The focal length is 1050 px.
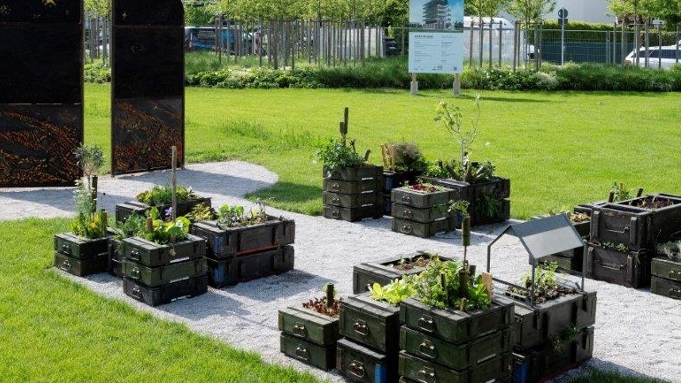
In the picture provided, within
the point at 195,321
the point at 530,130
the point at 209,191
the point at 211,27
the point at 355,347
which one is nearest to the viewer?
the point at 355,347

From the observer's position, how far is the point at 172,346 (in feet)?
26.4

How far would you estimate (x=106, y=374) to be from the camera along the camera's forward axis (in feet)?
24.3

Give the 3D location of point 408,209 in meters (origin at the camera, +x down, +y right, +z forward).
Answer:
(0.20, 0.77, 11.91)

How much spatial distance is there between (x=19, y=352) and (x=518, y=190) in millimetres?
8289

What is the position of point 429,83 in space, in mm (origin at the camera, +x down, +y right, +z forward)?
(-3617, 2968, 35013)

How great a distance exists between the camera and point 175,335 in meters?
8.30

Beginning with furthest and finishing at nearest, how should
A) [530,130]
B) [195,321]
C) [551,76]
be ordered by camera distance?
[551,76]
[530,130]
[195,321]

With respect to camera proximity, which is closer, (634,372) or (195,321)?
(634,372)

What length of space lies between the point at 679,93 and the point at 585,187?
20.4 meters

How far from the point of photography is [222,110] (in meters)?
27.1

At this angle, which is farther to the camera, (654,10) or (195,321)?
(654,10)

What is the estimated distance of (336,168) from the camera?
12731 millimetres

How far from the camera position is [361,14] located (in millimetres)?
42981

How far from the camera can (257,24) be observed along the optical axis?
43.4 meters

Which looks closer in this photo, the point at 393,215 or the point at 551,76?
the point at 393,215

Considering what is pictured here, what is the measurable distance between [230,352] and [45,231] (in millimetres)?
4847

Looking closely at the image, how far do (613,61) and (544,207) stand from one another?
3110cm

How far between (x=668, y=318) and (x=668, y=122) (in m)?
15.8

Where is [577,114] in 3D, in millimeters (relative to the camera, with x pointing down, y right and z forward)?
(-1936, 5932, 25925)

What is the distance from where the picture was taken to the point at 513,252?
441 inches

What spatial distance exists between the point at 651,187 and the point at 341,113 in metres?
12.8

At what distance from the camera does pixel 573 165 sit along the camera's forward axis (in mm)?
16655
